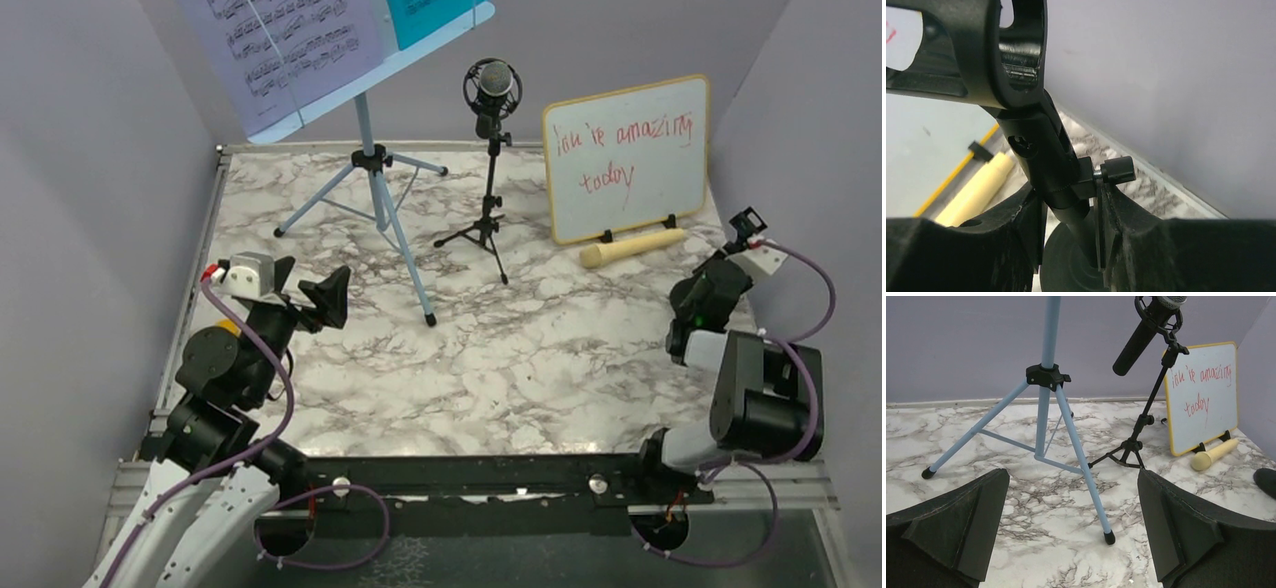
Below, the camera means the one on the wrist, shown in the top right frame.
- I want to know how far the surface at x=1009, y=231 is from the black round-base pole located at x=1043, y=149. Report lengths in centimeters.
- About 3.3 centimeters.
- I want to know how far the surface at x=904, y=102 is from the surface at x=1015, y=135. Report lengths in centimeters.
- About 24.9 centimeters.
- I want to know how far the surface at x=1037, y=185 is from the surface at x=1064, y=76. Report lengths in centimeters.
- About 25.2 centimeters.
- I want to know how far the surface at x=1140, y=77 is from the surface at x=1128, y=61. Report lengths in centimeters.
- About 1.8 centimeters.
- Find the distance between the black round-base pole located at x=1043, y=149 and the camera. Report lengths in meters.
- That's 0.094 meters.
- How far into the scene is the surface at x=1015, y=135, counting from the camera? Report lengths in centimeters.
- 8.8 centimeters.
